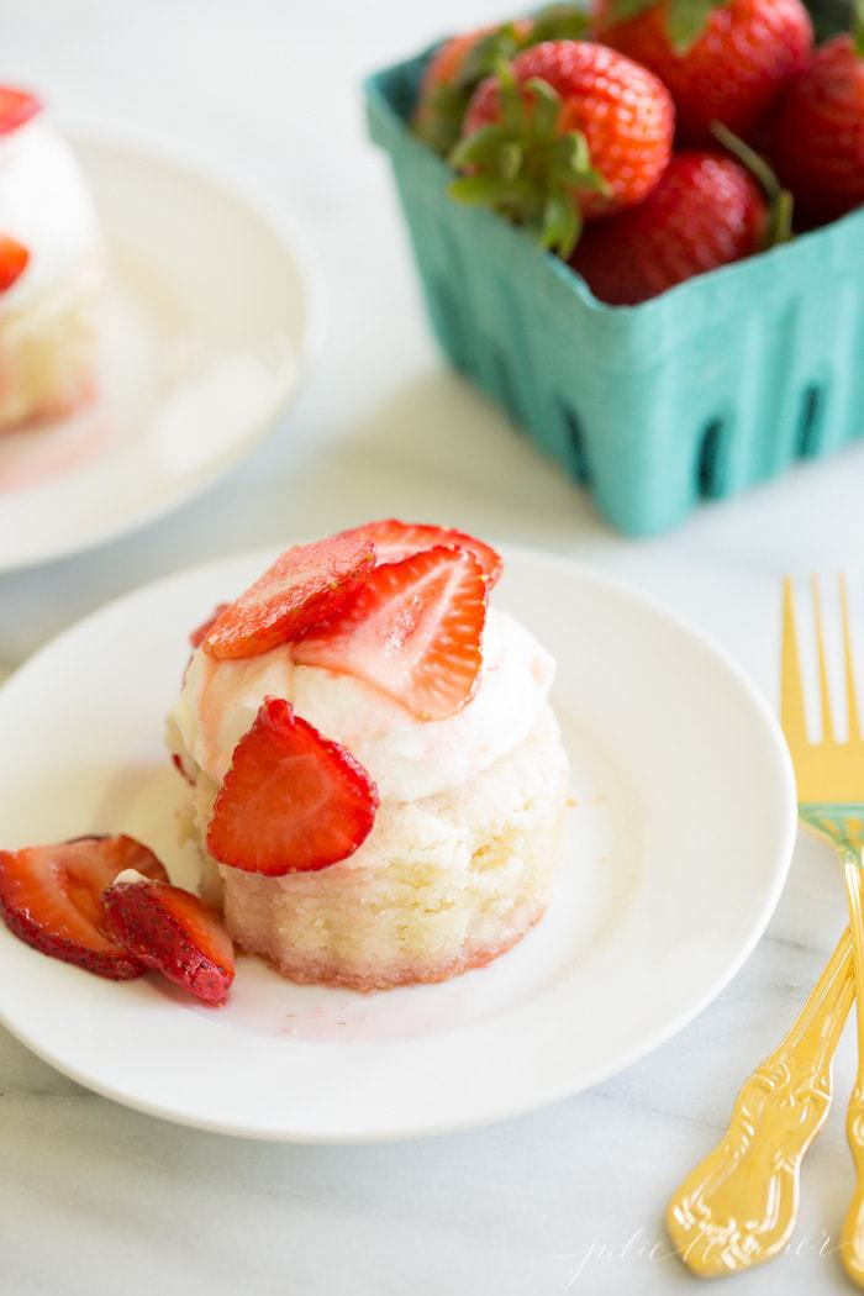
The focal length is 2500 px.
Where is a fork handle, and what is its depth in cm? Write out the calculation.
Pixel: (767, 1141)
Edges: (702, 1275), (849, 933)
Size in pixels = √((849 − 702)² + (1275 − 933)²) = 372 px
Actual size ≈ 5.8 cm
Distance = focal length × actual size / size in pixels = 2500 × 5.8 / 372 = 39.0 cm
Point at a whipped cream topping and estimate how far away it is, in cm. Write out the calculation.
Pixel: (370, 714)
Edges: (168, 718), (542, 707)
Size in pixels = √((542 − 168)² + (718 − 707)²) = 374 px
Actual size ≈ 6.2 cm
Distance = focal length × actual size / size in pixels = 2500 × 6.2 / 374 = 41.4 cm
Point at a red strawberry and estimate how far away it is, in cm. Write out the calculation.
Pixel: (565, 138)
Edges: (451, 190), (665, 93)
Size in pixels = √((665 − 451)² + (190 − 93)²) = 235 px
Actual size ≈ 4.7 cm
Distance = focal length × actual size / size in pixels = 2500 × 4.7 / 235 = 50.0 cm
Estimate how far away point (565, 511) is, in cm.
54.7
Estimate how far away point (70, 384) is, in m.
0.57
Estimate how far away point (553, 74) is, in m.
0.50
